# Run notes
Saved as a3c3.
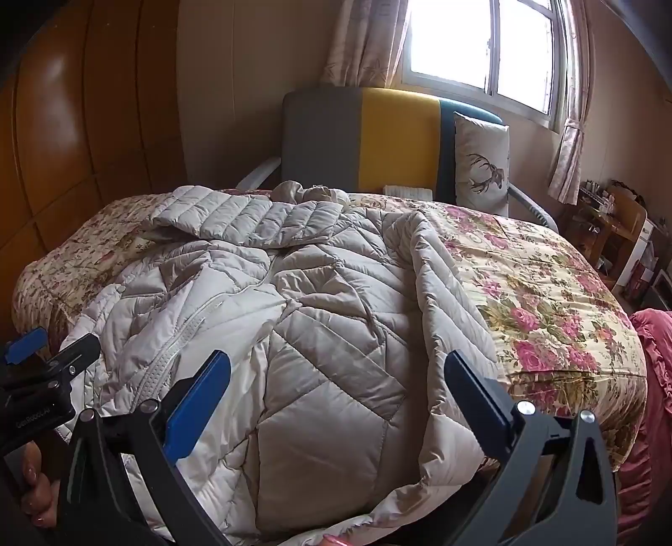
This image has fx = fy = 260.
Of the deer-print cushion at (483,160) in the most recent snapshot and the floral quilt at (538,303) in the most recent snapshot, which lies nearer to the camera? Pretty sure it's the floral quilt.
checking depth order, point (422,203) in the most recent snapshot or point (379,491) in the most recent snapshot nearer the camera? The closer one is point (379,491) in the most recent snapshot.
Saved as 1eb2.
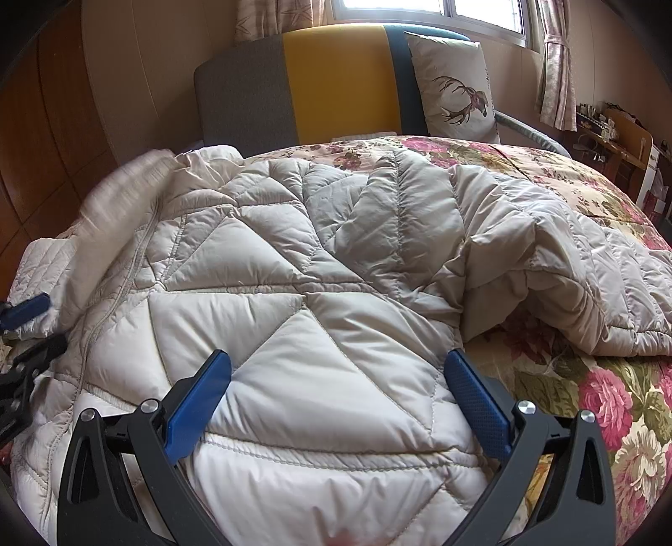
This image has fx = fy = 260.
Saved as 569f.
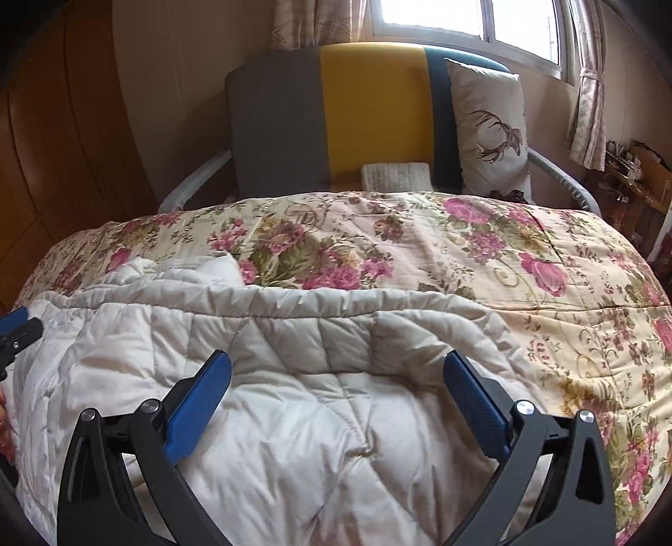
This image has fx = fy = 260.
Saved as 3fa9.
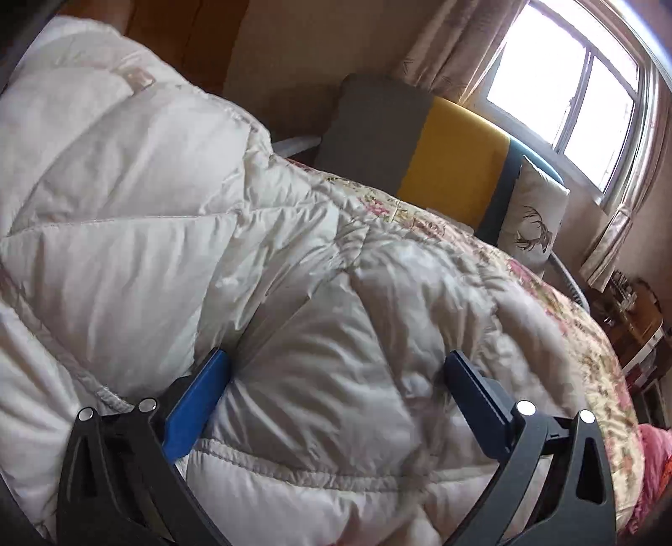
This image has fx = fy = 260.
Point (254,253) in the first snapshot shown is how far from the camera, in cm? About 34.7 centimeters from the camera.
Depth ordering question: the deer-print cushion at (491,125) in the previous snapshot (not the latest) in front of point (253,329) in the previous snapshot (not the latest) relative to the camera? no
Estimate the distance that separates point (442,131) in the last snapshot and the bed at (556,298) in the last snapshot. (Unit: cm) Roughly 82.4 centimeters in a straight line.
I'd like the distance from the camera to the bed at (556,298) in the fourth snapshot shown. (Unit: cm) Somewhere near 40.2 centimeters.
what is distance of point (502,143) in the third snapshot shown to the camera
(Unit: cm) Close to 64.5 centimeters.
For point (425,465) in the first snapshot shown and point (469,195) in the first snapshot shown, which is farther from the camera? Point (469,195) in the first snapshot shown, it's more distant.
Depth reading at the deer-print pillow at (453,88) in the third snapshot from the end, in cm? Around 66.6 centimeters.
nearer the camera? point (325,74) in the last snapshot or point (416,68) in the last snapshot It looks like point (416,68) in the last snapshot is nearer.
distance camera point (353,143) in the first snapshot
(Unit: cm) It's 114.6 centimeters away.
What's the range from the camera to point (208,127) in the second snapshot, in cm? Approximately 85.2 centimeters.
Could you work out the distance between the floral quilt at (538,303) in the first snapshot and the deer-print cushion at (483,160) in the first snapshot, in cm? Around 95.5 centimeters, point to point.
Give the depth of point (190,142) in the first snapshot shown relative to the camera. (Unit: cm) It's 138.4 centimeters away.
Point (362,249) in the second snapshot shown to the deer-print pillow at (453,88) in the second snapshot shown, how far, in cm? The distance is about 94.1 centimeters.
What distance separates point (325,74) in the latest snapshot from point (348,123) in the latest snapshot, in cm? I'd say 41.7 centimeters.
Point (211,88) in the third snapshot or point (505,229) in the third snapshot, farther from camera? Point (211,88) in the third snapshot is further.
